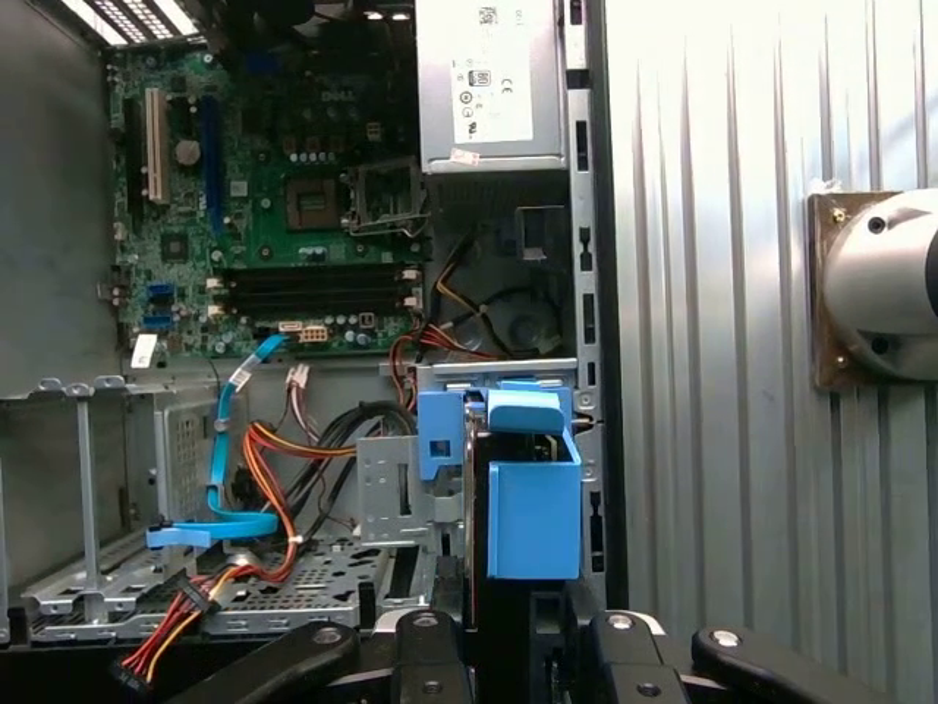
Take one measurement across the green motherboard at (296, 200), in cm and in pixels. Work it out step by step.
True size: about 24.4 cm
Edges: (114, 204), (420, 198)
Size in pixels = sqrt((420 - 114)^2 + (204 - 198)^2) = 306 px
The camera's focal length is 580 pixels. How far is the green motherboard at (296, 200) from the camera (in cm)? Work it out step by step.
Depth = focal length * true size / size in pixels = 580 * 24.4 / 306 = 46.2 cm
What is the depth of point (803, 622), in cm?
47.8
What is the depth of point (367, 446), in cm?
31.2
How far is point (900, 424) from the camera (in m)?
0.477
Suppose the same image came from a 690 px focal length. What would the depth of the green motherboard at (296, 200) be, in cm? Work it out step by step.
Depth = focal length * true size / size in pixels = 690 * 24.4 / 306 = 55.0 cm
